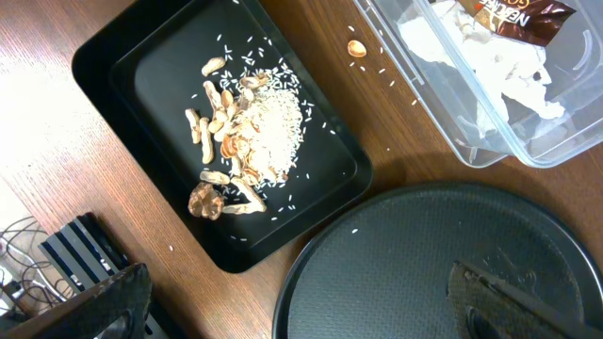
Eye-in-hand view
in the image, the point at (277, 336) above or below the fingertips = Below.
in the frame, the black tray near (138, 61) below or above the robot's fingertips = Above.
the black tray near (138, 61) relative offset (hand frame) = 17.6 cm left; 3.4 cm up; 27.3 cm forward.
